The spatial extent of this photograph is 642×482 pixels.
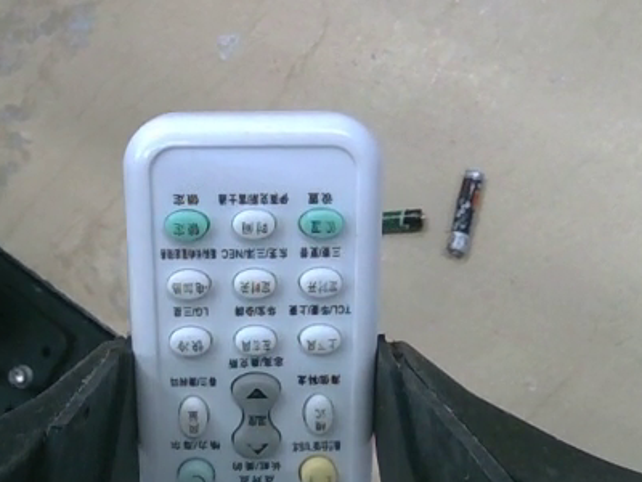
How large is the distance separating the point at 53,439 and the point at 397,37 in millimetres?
341

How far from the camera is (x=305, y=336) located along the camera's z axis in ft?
0.436

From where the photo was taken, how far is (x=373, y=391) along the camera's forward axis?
5.53 inches

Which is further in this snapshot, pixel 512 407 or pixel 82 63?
pixel 82 63

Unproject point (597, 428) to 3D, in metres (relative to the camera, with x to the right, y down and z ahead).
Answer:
(0.126, 0.085, 0.330)

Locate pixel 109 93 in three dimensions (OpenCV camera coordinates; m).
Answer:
(-0.134, -0.093, 0.429)

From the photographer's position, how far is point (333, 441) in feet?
0.459

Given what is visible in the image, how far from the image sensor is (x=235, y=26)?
0.416m

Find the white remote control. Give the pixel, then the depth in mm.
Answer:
(257,312), 132 mm

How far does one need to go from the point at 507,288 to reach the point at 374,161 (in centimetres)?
23.8

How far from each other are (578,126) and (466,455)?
304 mm

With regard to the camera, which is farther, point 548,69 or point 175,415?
point 548,69

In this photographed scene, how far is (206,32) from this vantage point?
0.420 metres

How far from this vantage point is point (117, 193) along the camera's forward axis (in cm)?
41.3

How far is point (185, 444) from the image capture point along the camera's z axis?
13.7 cm

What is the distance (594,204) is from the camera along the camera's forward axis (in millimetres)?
349

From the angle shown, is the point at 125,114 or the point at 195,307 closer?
the point at 195,307

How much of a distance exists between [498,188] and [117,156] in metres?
0.223
